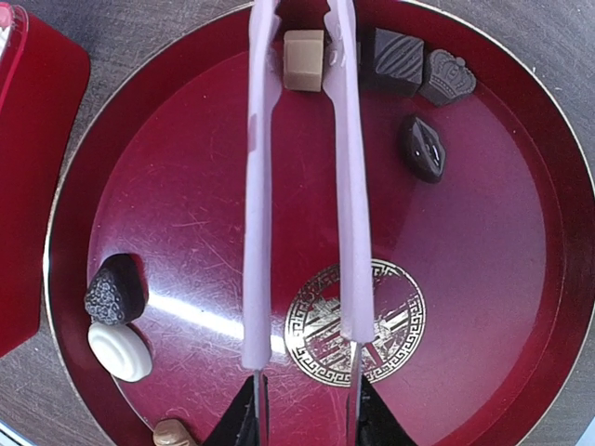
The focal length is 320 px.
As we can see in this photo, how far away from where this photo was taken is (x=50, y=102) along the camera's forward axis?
0.106 m

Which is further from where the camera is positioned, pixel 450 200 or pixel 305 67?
pixel 450 200

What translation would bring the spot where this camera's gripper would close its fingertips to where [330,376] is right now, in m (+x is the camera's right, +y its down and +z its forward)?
(0.013, 0.025, 0.055)

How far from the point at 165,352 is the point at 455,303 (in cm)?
15.2

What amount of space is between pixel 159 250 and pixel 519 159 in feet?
0.623

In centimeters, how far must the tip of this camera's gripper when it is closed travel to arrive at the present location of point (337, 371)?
6.1

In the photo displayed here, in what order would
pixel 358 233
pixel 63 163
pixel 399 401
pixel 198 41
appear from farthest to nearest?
pixel 399 401 > pixel 63 163 > pixel 198 41 > pixel 358 233

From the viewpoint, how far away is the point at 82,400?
11.8 centimetres

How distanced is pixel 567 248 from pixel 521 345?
67 millimetres

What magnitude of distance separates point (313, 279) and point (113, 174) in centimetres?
10.7

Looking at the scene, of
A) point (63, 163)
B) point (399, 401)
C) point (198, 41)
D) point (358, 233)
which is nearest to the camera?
point (358, 233)

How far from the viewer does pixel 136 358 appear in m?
0.132

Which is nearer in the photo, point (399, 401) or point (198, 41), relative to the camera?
point (198, 41)

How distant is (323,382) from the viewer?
14.8cm

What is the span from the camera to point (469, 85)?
12.2cm

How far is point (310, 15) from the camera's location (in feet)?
0.372

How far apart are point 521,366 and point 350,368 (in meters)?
0.122

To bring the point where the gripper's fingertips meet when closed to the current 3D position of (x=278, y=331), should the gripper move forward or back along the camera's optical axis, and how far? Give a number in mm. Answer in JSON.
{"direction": "forward", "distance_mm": 51}

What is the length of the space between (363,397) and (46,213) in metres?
0.169

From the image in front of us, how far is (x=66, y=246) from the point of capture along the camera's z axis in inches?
4.67

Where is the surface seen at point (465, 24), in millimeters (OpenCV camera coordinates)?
(72, -86, 107)

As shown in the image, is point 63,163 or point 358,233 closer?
point 358,233

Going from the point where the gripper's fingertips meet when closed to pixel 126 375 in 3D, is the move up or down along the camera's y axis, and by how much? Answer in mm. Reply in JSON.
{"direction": "down", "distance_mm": 24}

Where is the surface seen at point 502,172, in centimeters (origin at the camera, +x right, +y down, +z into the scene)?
(10.5, -2.5, 14.1)

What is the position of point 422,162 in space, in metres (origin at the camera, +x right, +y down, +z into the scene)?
(0.052, -0.025, 0.129)

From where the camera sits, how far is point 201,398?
0.480ft

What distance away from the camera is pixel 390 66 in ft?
0.385
